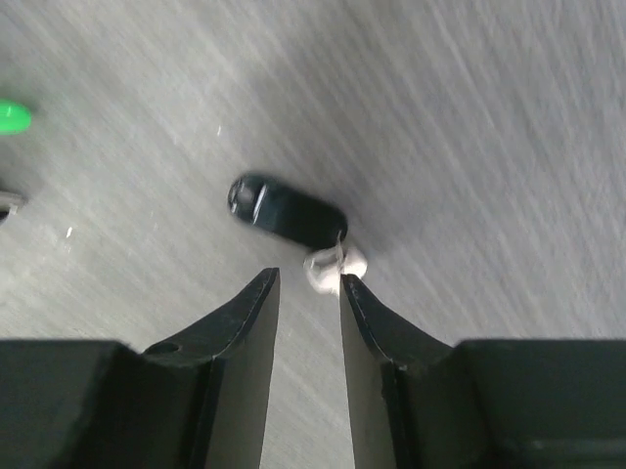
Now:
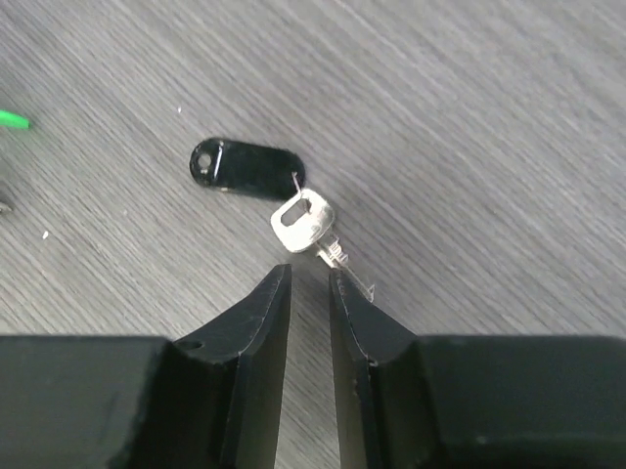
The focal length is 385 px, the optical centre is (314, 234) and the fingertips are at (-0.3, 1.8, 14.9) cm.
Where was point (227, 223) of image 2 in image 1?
[259, 256]
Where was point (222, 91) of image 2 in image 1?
[274, 119]
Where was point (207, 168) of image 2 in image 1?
[247, 205]
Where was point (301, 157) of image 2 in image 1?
[346, 212]
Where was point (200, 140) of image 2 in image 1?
[241, 169]
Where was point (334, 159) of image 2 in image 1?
[378, 217]
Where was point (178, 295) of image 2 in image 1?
[209, 304]
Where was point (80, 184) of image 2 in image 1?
[103, 188]
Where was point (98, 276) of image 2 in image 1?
[128, 275]
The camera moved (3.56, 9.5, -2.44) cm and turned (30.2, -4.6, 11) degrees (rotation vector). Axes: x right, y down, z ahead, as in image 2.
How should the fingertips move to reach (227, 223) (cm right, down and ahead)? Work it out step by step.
Same point in image 1: (259, 256)
Lens distortion: small
Corrected for the turn = (259, 256) rotated by (-30.2, 4.6, -11) degrees = (312, 496)
Parallax in y = 496 - 223 = 273 px
Pixels from centre = 496 - 234 = 262 px
Depth = (focal length · move down - pixels from centre · move ahead) / parallax = (385 · 9.5 - 262 · (-2.44)) / 273 = (3657.5 - (-639.28)) / 273 = 4296.78 / 273 = 15.7 cm
Right of the camera = (x - centre x) · depth / focal length = (227 - 314) · 15.7 / 385 = -3.5 cm
Down from the camera = (y - centre y) · depth / focal length = (223 - 234) · 15.7 / 385 = -0.4 cm
Offset = (right, down, depth) - fingertips = (-3.5, -0.4, 15.7) - (-0.3, 1.8, 14.9) = (-3.2, -2.2, 0.8) cm
Between the fingers? no
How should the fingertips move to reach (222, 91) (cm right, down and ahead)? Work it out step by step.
Same point in image 1: (274, 119)
Lens distortion: small
Corrected for the turn = (274, 119) rotated by (-30.2, 4.6, -11) degrees = (305, 333)
Parallax in y = 333 - 91 = 242 px
Pixels from centre = 333 - 234 = 99 px
Depth = (focal length · move down - pixels from centre · move ahead) / parallax = (385 · 9.5 - 99 · (-2.44)) / 242 = (3657.5 - (-241.56)) / 242 = 3899.06 / 242 = 16.1 cm
Right of the camera = (x - centre x) · depth / focal length = (222 - 314) · 16.1 / 385 = -3.8 cm
Down from the camera = (y - centre y) · depth / focal length = (91 - 234) · 16.1 / 385 = -6.0 cm
Offset = (right, down, depth) - fingertips = (-3.8, -6.0, 16.1) - (-0.3, 1.8, 14.9) = (-3.5, -7.8, 1.2) cm
Between the fingers? no
